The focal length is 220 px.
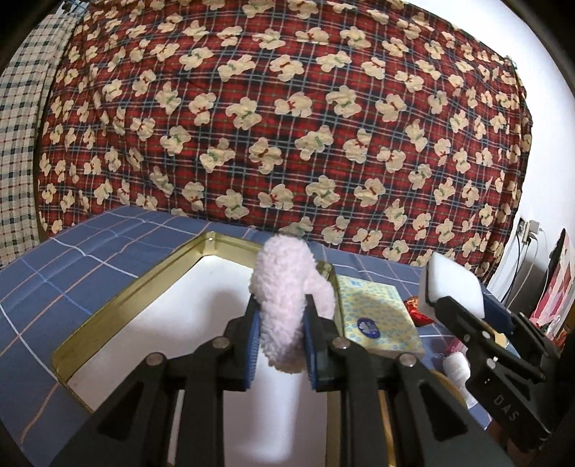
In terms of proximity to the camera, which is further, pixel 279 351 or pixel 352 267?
pixel 352 267

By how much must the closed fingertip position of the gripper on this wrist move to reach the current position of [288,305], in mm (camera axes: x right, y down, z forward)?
(4, -7, -31)

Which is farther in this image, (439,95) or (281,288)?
(439,95)

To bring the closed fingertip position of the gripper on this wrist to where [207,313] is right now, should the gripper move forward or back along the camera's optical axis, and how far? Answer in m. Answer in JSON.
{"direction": "forward", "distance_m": 0.094}

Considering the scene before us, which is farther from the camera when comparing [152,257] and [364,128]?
[364,128]

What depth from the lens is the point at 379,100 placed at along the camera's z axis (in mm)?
363

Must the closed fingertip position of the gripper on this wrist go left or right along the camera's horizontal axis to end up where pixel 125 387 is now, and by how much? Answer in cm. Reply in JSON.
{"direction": "left", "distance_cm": 5.2}

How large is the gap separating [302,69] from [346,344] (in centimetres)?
48.8

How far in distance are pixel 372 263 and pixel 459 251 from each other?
349 mm

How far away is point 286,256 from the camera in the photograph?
0.119m

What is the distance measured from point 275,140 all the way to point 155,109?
0.980 feet

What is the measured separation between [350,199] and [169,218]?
42.1 centimetres

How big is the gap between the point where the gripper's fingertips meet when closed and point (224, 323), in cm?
11.6

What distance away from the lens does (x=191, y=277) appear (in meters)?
0.275

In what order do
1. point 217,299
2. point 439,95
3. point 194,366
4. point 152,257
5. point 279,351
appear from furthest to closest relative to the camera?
point 439,95
point 152,257
point 217,299
point 279,351
point 194,366

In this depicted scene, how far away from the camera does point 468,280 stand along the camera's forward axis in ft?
0.439

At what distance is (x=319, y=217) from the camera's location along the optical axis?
492mm

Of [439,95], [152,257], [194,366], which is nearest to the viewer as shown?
[194,366]

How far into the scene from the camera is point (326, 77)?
351mm

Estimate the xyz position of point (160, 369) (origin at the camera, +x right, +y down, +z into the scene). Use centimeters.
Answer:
(-4.2, 4.4, 6.0)

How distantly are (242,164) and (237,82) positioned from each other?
0.185 meters

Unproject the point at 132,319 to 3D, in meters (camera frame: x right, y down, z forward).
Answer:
(-0.149, 0.074, 0.174)

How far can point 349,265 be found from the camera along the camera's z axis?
1.458 ft

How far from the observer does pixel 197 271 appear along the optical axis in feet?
0.959

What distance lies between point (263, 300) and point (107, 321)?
149 millimetres

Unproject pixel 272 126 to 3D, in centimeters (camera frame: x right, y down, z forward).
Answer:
(-1.7, -24.1, 39.7)

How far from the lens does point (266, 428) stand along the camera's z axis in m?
0.120
